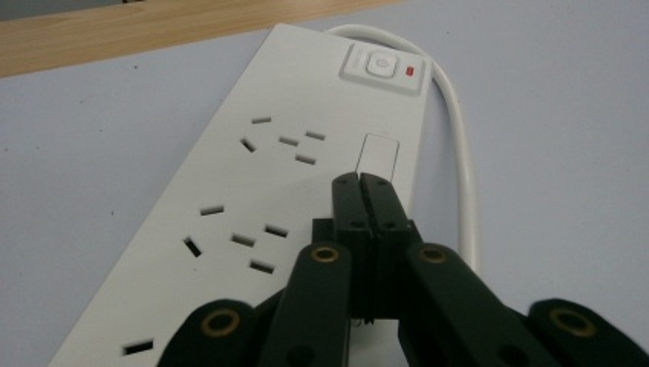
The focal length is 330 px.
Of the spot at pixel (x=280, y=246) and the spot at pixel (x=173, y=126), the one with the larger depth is the spot at pixel (x=173, y=126).
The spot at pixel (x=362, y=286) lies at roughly 7.7 centimetres from the camera.
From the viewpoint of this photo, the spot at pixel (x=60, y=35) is 22.9 centimetres away.
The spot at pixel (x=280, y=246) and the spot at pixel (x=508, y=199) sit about 11.1 centimetres from each other.
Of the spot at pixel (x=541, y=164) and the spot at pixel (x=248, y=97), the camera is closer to the spot at pixel (x=248, y=97).
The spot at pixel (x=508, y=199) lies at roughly 15.4 centimetres from the camera.
